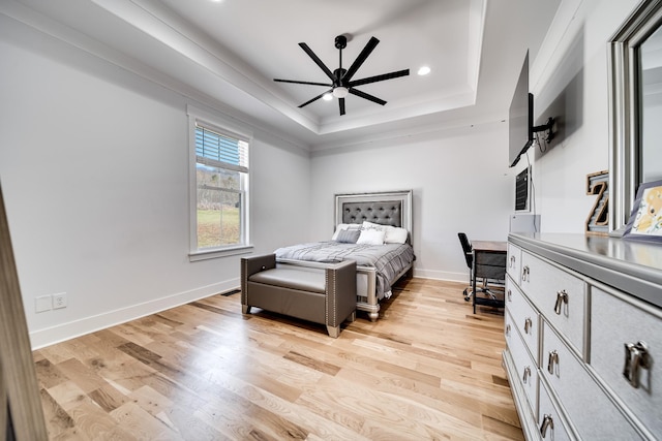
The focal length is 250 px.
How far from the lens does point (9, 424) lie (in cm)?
36

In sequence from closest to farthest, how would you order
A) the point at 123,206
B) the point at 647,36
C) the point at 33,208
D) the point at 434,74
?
the point at 647,36 < the point at 33,208 < the point at 123,206 < the point at 434,74

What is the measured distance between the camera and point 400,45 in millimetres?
2717

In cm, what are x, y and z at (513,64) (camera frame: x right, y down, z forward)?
(184, -157, 256)

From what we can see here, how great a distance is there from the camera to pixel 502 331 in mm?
2338

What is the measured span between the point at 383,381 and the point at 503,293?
2.57m

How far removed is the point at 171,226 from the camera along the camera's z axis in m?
2.92

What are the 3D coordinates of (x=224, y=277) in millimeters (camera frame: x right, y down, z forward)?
(-1499, 805, 3596)

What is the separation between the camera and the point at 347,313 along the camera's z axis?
2.36m

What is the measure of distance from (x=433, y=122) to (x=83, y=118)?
14.1ft

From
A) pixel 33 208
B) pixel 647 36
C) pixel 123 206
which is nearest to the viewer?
pixel 647 36

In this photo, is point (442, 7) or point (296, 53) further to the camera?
point (296, 53)

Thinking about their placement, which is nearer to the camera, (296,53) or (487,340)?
(487,340)

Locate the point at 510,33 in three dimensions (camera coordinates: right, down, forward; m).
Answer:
(1.52, -1.58, 2.15)

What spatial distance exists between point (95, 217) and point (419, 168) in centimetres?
423

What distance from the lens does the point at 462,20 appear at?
2357mm

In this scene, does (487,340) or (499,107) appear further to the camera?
(499,107)

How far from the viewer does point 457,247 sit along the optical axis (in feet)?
13.1

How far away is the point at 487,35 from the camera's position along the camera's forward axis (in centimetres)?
218

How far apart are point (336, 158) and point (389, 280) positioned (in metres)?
3.03

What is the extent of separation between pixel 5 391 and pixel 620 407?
3.74 ft

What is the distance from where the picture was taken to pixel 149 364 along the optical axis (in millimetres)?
1831

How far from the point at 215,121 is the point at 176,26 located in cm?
115
